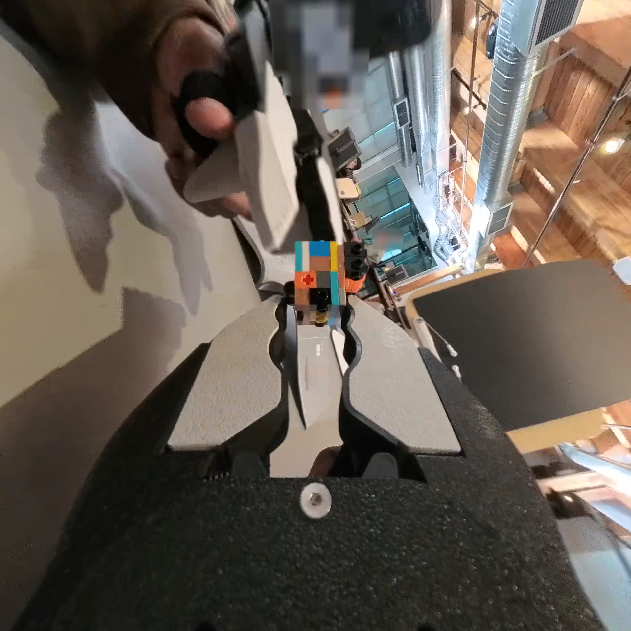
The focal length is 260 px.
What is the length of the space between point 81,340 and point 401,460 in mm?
152

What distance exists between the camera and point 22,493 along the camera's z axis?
95 millimetres

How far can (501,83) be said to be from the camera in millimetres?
2549

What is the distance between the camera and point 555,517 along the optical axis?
4.88 metres

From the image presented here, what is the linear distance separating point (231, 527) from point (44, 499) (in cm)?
10.6

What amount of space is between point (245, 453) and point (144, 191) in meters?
0.23

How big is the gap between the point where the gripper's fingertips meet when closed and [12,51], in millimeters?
229

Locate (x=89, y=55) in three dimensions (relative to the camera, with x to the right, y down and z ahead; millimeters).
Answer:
(-140, -162, 165)

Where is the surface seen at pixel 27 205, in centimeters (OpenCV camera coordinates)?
(-14.3, -5.4, 13.1)

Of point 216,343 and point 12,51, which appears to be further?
point 12,51

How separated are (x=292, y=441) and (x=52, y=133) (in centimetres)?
28.5

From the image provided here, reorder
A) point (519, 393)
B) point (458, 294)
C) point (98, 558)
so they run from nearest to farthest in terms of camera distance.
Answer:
point (98, 558) → point (519, 393) → point (458, 294)

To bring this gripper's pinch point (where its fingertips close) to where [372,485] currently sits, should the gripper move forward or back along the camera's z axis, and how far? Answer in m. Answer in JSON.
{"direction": "back", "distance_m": 0.092}

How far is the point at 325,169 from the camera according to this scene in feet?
0.61

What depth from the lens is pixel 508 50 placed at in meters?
2.28

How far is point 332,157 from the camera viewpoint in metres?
2.07

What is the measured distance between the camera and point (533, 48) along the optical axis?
206.2cm

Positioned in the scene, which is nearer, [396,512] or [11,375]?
[396,512]

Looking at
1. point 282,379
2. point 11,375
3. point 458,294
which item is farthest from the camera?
point 458,294

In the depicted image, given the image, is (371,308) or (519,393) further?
(519,393)

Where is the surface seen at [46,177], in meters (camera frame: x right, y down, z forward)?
(-0.147, -0.075, 0.144)

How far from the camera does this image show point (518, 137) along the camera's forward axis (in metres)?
2.92

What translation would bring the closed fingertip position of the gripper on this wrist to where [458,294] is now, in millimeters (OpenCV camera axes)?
(305, -36, 421)

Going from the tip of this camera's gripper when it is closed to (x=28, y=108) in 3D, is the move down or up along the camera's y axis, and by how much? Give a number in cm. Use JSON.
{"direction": "up", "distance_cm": 10.8}

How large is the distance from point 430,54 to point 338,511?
19.929ft

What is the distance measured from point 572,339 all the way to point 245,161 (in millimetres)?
663

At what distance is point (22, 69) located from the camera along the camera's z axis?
0.16 metres
